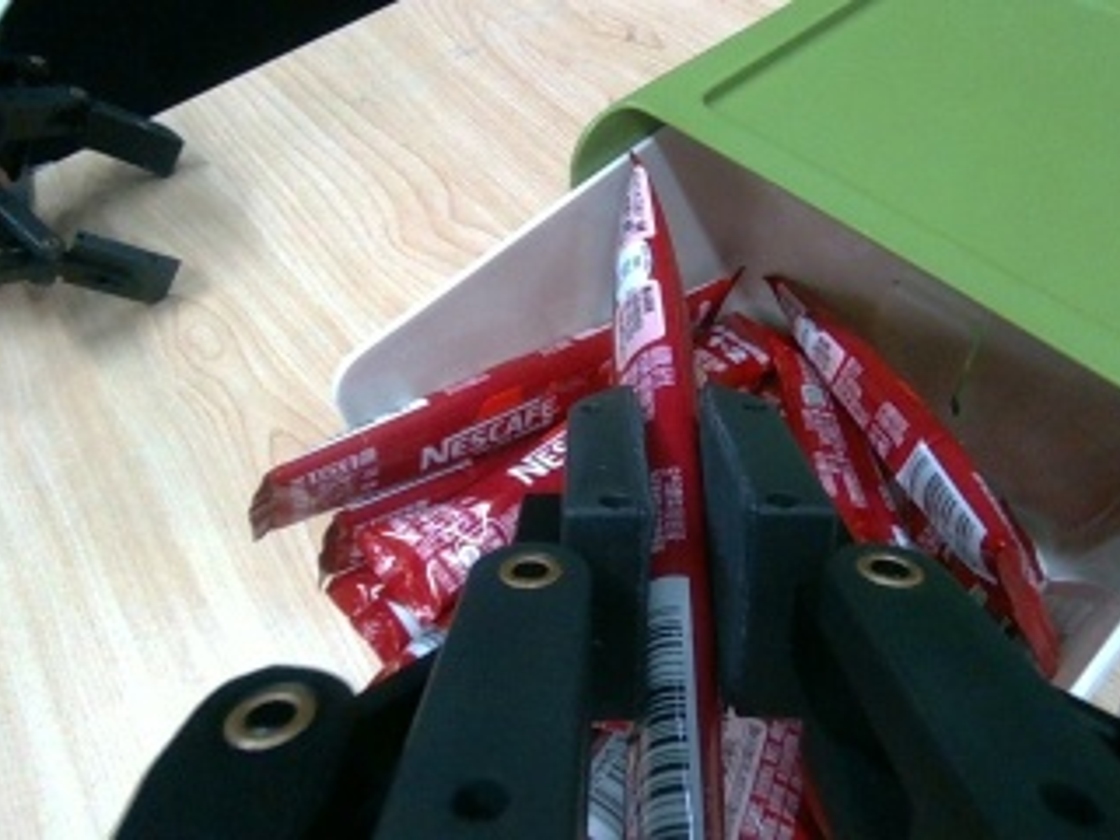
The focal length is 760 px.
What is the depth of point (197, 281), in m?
0.34
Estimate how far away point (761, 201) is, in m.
0.20
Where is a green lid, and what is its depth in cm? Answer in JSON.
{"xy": [1072, 148], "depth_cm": 15.5}
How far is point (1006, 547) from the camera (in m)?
0.12
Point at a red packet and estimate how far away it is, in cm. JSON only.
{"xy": [918, 449], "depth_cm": 14.6}
